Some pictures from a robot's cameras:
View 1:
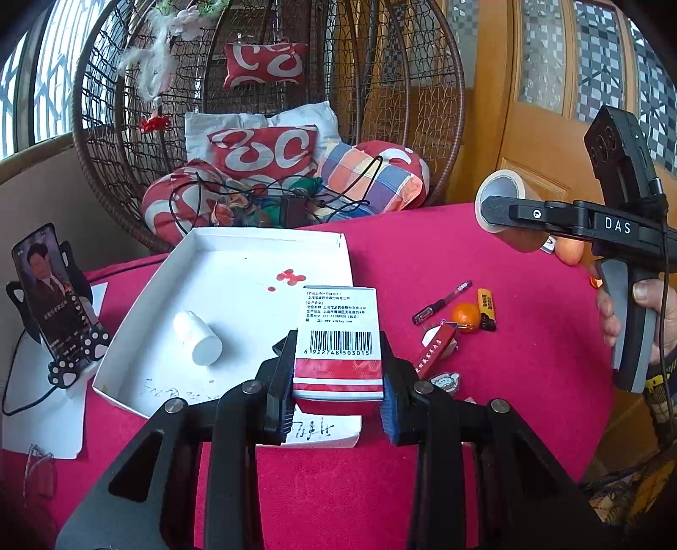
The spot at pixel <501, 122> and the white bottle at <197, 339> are 0.88 m apart.
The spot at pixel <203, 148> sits 0.68 m from the camera.
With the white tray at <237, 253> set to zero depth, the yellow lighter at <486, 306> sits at -0.08 m.
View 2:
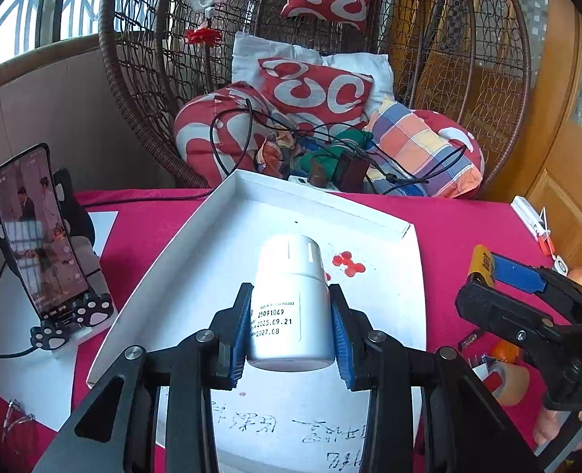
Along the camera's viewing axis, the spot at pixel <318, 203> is 0.31 m out.
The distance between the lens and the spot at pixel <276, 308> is 0.09 m.
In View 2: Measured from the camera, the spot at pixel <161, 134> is 0.34 m away.
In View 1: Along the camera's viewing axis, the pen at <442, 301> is 0.33 m out.
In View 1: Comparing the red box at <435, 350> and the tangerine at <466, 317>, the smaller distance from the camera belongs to the red box.
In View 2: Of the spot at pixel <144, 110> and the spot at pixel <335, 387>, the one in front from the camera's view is the spot at pixel <335, 387>.
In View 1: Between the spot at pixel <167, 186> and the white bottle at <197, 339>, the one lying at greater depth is the spot at pixel <167, 186>.
